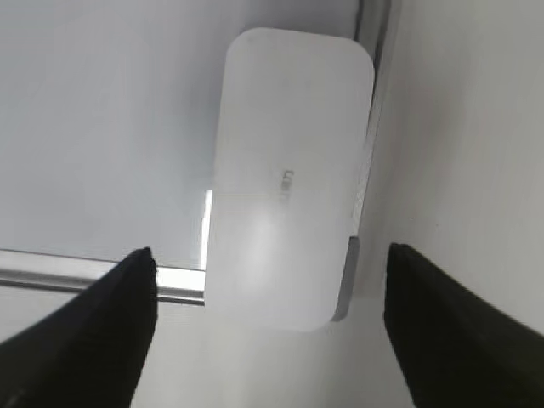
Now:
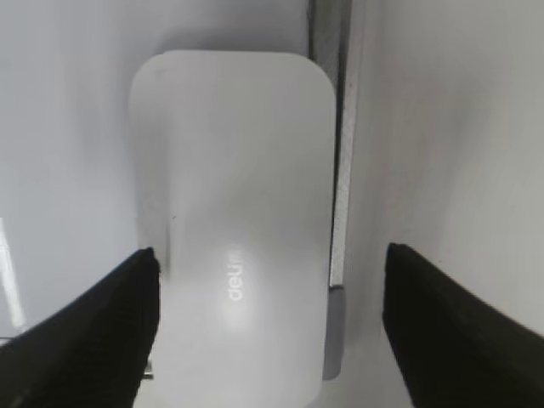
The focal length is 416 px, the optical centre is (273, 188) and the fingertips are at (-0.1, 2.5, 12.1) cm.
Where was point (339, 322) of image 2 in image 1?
[353, 267]
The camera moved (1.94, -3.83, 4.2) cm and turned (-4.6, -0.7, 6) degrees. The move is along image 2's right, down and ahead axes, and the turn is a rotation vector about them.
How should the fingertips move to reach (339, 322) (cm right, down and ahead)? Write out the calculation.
Match in image 1: (353, 267)
Lens distortion: small
With the camera's turn undone = (353, 267) rotated by (4.6, 0.7, -6) degrees = (363, 224)
Shift in y = 224 - 322 = -98 px
Pixels from centre = 224 - 188 = 36 px
Depth = (focal length * move down - pixels from centre * move ahead) / shift = (416 * (-3.83) - 36 * 4.2) / (-98) = (-1593.28 - 151.2) / (-98) = -1744.48 / (-98) = 17.8 cm
Right of the camera = (x - centre x) * depth / focal length = (339 - 273) * 17.8 / 416 = 2.8 cm
Down from the camera = (y - centre y) * depth / focal length = (322 - 188) * 17.8 / 416 = 5.7 cm
From the fingertips = (right, down, depth) - fingertips = (2.8, 5.7, 17.8) - (-0.1, 2.5, 12.1) = (2.9, 3.2, 5.7) cm
Would the fingertips close on that exact spot? no
